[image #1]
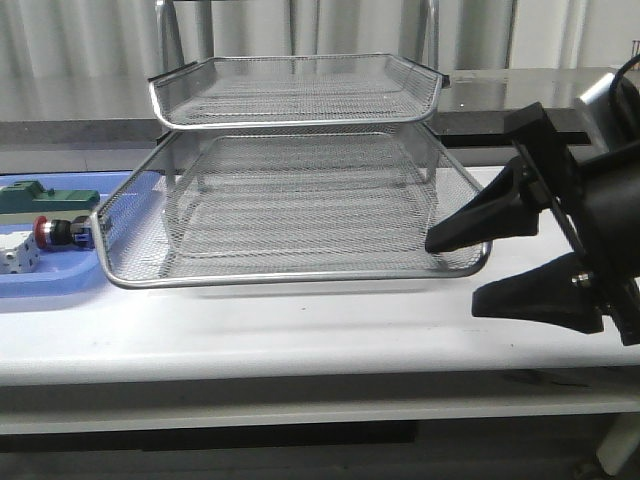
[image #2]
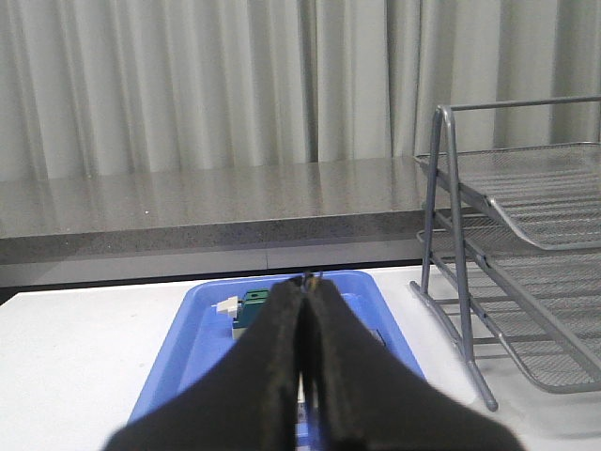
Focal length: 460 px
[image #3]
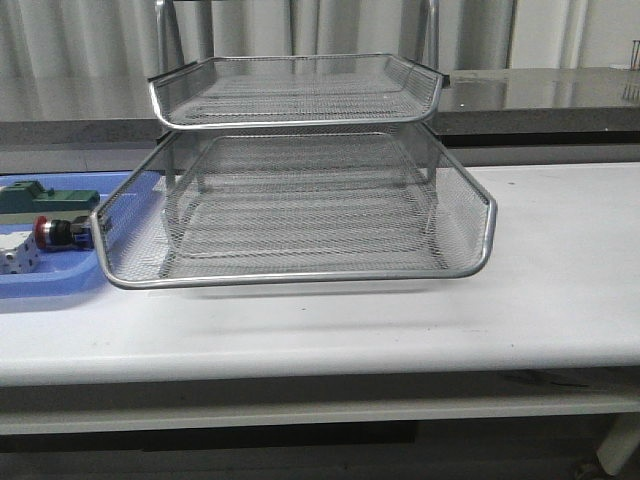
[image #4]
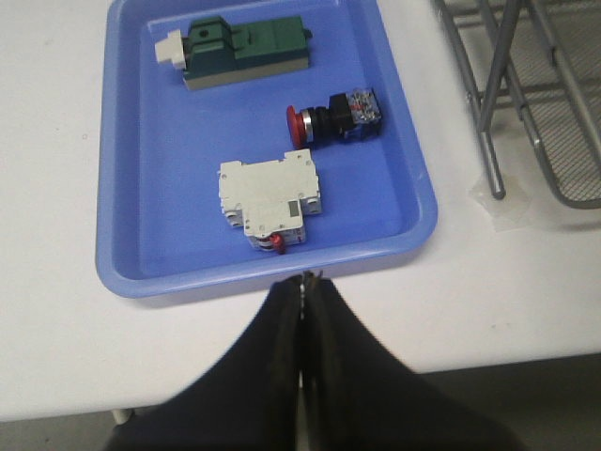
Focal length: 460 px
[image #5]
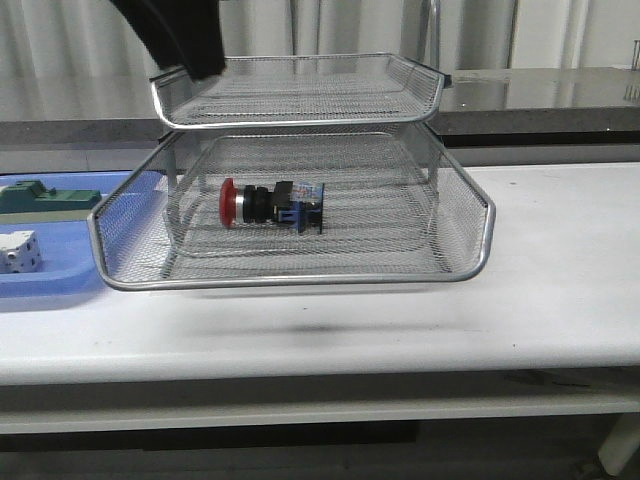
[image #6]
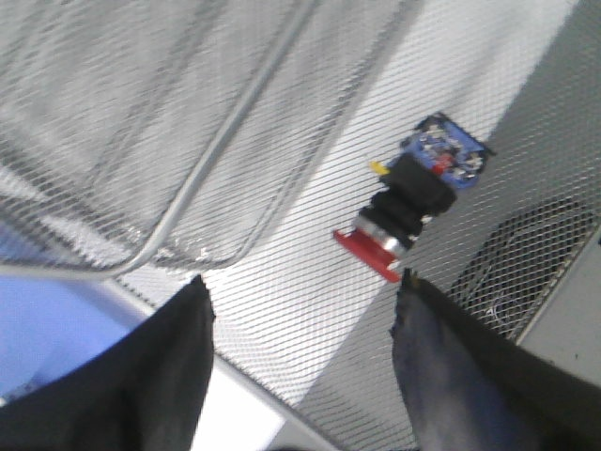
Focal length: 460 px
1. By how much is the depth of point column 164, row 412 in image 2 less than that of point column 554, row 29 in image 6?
250 millimeters
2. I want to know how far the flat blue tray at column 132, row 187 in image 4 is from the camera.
396 millimeters
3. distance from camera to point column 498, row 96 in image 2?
1242 millimeters
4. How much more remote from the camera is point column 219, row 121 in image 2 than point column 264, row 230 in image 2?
532 millimeters
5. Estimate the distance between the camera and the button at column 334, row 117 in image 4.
383 millimeters
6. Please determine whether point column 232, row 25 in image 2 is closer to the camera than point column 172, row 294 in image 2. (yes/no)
no
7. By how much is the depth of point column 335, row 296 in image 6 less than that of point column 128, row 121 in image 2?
977 millimeters
